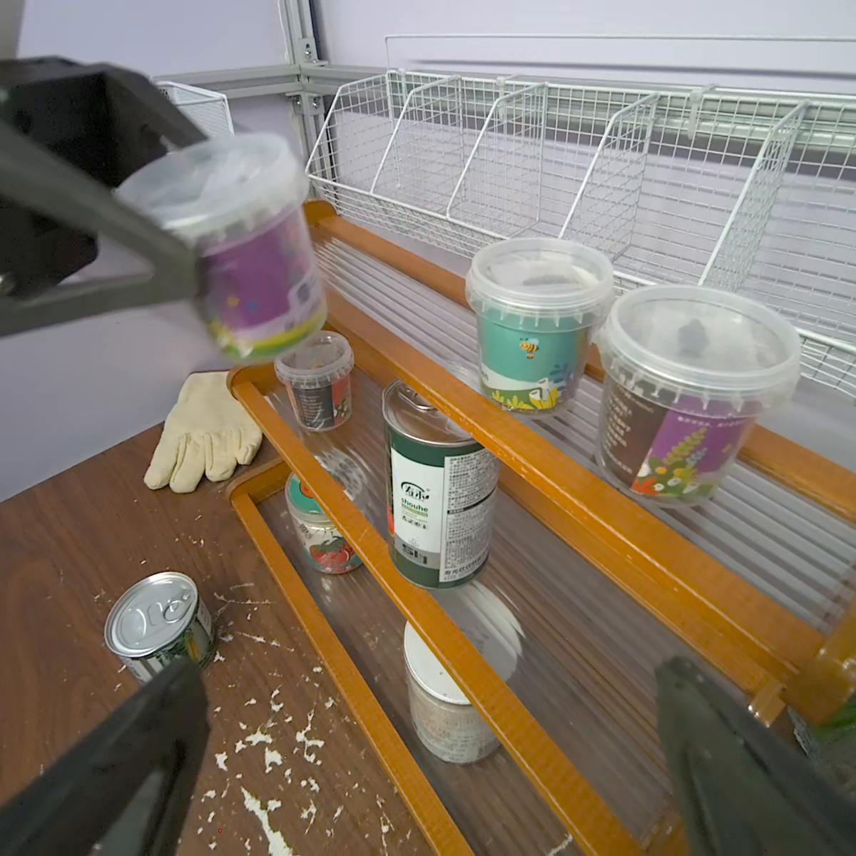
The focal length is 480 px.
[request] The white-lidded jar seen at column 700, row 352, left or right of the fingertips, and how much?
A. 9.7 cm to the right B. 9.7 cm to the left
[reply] A
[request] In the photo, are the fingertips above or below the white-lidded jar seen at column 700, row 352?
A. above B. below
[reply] B
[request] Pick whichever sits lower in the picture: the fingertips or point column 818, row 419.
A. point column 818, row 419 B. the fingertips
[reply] B
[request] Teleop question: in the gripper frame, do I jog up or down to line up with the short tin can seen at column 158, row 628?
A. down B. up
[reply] A
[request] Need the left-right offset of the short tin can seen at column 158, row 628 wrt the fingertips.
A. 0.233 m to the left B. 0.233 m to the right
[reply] A
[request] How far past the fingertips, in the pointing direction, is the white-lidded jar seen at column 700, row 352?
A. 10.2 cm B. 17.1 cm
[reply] A
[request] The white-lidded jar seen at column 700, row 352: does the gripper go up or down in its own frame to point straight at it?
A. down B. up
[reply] B
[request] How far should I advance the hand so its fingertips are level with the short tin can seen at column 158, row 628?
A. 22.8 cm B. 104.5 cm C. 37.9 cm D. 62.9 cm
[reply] A
